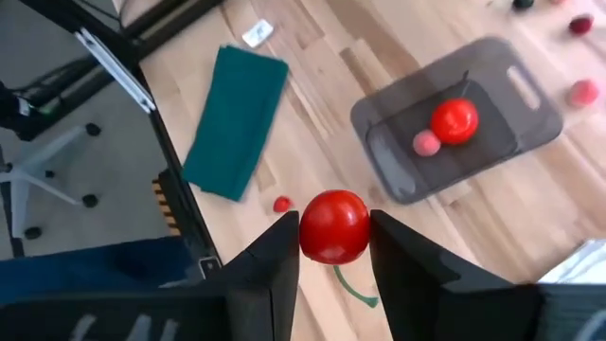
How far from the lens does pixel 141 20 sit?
0.58 m

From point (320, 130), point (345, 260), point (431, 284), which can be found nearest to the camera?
point (431, 284)

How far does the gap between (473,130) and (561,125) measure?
0.289ft

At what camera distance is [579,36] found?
1.319ft

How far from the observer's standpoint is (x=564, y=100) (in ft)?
1.28

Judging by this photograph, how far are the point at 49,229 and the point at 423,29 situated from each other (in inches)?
79.88

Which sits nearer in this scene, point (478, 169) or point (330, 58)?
point (478, 169)

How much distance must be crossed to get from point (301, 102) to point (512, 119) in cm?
29.6

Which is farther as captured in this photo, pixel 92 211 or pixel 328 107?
pixel 92 211

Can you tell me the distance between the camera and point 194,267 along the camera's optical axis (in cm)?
41.4

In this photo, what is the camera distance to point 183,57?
0.56 metres

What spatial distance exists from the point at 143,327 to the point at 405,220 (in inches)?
16.01

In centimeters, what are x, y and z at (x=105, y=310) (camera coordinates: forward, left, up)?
(3.5, 2.4, -1.6)

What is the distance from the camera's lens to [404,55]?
45.9 cm

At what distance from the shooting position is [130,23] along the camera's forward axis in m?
0.59

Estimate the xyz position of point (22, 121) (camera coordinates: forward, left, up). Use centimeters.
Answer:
(57.7, 54.6, 9.5)

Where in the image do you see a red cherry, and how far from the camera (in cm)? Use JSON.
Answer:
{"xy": [333, 225], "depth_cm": 9.7}

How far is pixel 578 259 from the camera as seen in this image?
1.136ft
